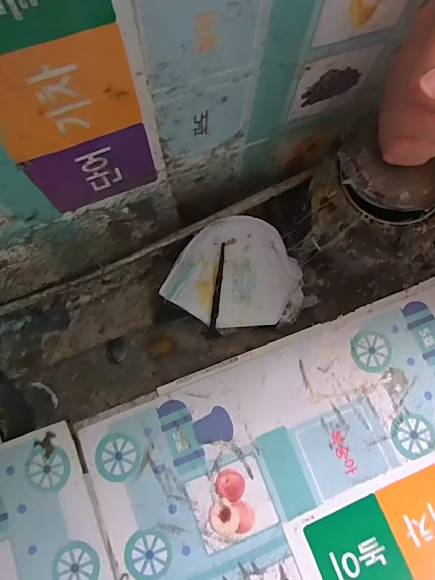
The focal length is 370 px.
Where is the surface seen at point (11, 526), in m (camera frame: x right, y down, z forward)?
(-0.181, 0.207, 0.325)

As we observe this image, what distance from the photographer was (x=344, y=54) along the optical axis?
0.269 m

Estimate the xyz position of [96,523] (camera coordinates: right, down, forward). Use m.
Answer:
(-0.106, 0.205, 0.326)

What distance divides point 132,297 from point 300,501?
247mm

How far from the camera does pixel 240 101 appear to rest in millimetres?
272

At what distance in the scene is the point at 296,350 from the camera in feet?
1.197

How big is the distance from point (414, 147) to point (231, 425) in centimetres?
26.7

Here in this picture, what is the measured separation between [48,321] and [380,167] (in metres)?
0.331

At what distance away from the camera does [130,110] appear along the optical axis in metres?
0.236

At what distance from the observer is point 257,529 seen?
32.3 cm

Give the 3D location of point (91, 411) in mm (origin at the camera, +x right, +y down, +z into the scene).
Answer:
(-121, 116, 355)

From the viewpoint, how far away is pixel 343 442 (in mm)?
345

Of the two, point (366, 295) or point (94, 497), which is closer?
point (94, 497)

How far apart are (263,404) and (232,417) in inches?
1.25

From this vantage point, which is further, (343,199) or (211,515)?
(211,515)

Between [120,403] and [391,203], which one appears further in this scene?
[120,403]

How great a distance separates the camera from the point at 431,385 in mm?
361

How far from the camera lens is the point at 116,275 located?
387mm

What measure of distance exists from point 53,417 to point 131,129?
0.268 meters

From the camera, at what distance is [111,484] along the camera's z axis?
1.092 ft

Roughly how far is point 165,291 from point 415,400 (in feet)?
0.864
